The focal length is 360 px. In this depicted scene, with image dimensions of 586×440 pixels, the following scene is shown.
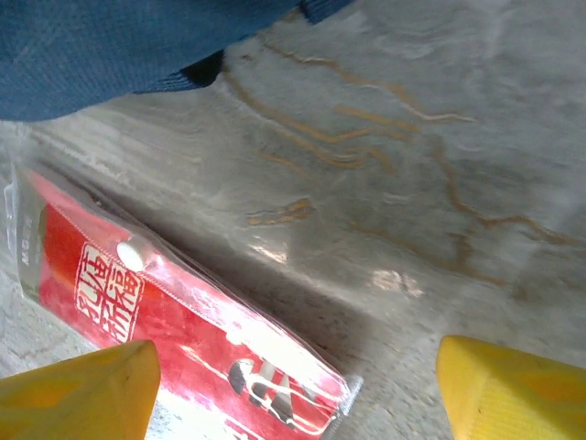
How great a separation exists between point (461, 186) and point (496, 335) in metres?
0.040

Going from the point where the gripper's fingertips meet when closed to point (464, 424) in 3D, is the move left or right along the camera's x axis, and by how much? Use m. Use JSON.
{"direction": "right", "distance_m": 0.038}

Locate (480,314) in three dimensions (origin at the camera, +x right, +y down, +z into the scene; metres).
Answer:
(0.049, 0.025, 0.093)

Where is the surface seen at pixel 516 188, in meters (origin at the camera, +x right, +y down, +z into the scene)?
(0.051, -0.007, 0.082)

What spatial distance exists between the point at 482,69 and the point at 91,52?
0.078m

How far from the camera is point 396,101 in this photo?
8.8 cm

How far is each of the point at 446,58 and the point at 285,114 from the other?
4.3 cm

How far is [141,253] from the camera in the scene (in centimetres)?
12.6

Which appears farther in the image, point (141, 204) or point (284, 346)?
point (141, 204)

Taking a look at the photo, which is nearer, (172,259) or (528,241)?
(528,241)

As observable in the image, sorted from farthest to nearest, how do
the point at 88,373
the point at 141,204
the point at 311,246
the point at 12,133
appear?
the point at 12,133 > the point at 141,204 > the point at 311,246 > the point at 88,373

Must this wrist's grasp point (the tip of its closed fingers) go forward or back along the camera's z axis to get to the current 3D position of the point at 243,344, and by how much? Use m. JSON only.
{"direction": "forward", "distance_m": 0.027}

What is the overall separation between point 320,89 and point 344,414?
0.103 meters

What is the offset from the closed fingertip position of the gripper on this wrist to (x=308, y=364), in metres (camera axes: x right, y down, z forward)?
(0.003, 0.007, 0.013)

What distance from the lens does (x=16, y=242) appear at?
0.184m

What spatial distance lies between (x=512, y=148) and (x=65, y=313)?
18.9 centimetres

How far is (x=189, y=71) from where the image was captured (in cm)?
9.5

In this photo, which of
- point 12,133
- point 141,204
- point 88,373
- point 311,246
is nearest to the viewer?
point 88,373

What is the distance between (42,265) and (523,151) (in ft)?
0.644

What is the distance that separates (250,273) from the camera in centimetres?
12.3

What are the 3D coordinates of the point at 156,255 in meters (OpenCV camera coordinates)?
(-0.048, 0.012, 0.123)

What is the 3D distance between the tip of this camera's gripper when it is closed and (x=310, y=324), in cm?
2.5

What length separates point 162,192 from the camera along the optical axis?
130mm

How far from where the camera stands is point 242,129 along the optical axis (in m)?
0.109

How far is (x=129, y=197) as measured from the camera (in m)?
0.138

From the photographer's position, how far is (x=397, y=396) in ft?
0.362
